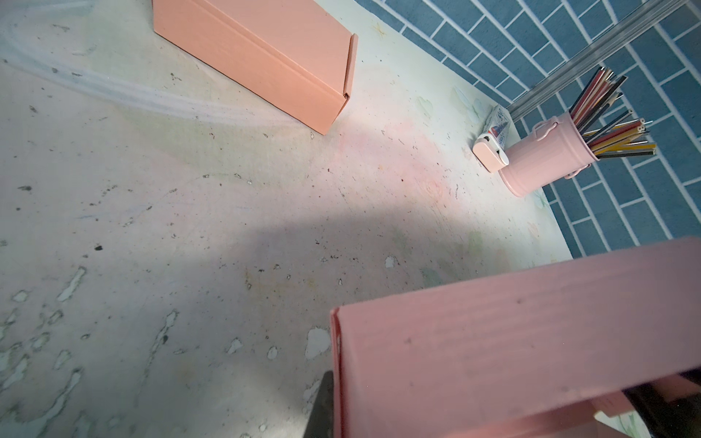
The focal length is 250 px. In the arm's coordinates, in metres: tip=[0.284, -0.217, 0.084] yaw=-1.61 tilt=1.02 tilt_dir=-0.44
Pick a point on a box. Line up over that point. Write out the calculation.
Box: pixel (276, 44)
Where the gripper would land: (338, 382)
Gap right in the picture ≈ -0.037 m
Gap up in the picture ≈ 0.218 m
Picture right, in the arm's axes = (cos(yaw), sin(yaw)) = (cos(-1.61), sin(-1.61)) = (-0.039, -0.999)
Picture up, in the arm's axes = (-sin(yaw), cos(yaw)) = (0.999, -0.039)
Move = gap right × picture right + gap up × picture up = -0.037 × (-0.039, -0.999) + 0.218 × (0.999, -0.039) = (0.219, 0.028) m
Goal = tip + move = (0.284, -0.217) + (0.219, 0.028) = (0.503, -0.189) m
Distance to move = √(0.219² + 0.028²) = 0.221 m
Lined up before the move (within 0.02 m)? 0.221 ≥ 0.02, so no
